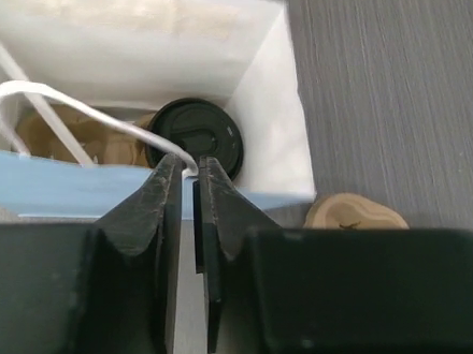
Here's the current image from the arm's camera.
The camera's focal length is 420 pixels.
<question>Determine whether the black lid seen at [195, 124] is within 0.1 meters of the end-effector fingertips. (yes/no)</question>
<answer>no</answer>
